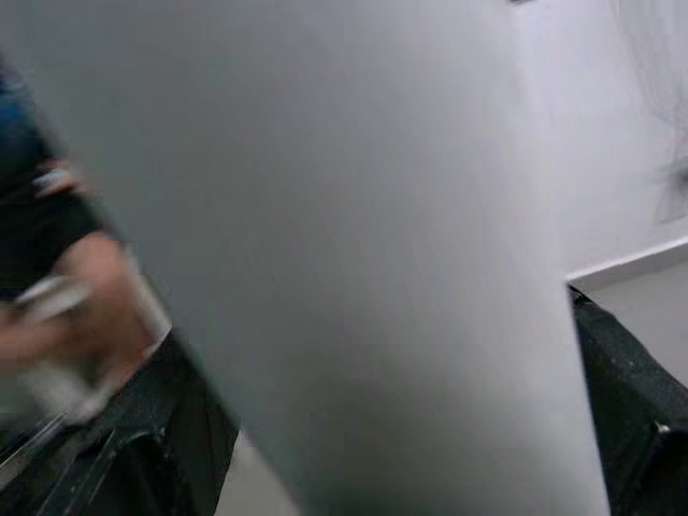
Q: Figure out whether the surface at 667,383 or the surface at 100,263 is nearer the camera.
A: the surface at 667,383
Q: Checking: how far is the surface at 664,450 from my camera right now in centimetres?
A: around 5.8 centimetres
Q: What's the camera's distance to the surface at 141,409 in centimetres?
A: around 6.2 centimetres
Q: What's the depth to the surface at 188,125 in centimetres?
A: around 4.8 centimetres
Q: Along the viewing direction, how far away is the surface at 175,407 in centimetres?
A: around 6.2 centimetres
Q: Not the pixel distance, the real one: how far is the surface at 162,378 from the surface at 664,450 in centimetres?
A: around 7.2 centimetres
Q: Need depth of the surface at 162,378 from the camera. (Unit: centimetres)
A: around 6.7 centimetres
